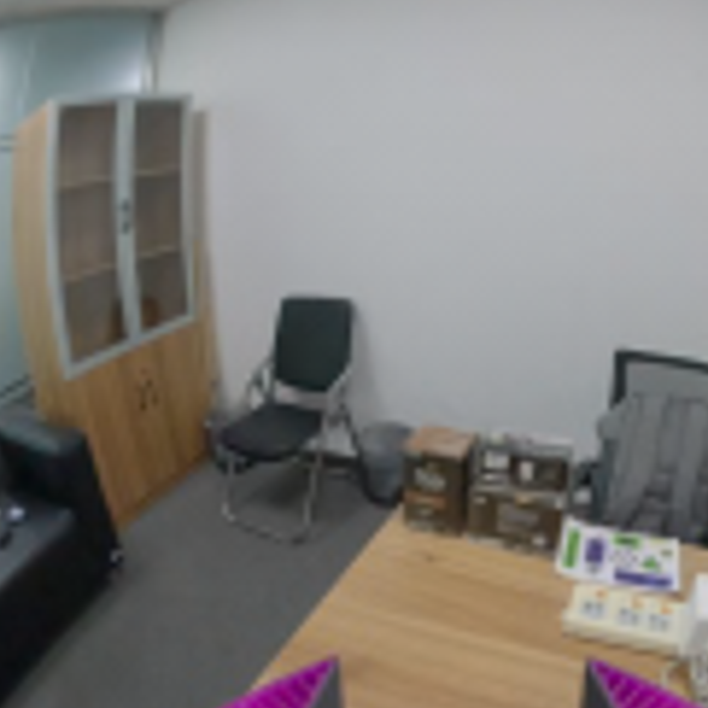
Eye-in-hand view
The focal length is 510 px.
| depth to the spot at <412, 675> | 0.50 m |
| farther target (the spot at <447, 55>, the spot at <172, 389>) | the spot at <172, 389> |
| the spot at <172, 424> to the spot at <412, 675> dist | 2.01 m |
